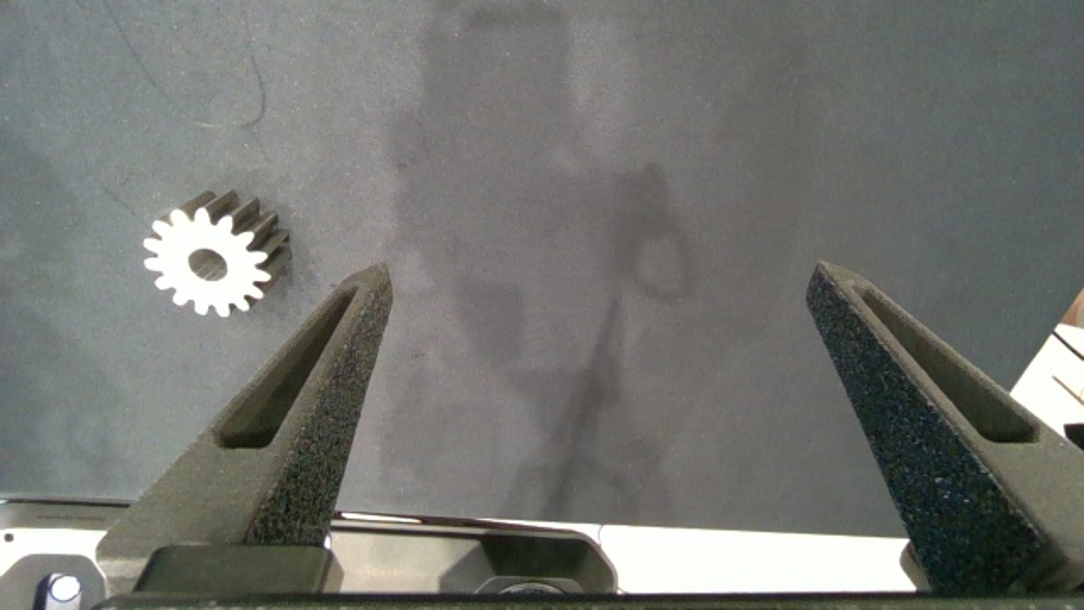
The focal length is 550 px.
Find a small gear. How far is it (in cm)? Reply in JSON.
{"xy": [221, 246], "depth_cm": 22.9}
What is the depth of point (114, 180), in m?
0.24
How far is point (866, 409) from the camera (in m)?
0.10
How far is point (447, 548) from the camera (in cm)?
42.6
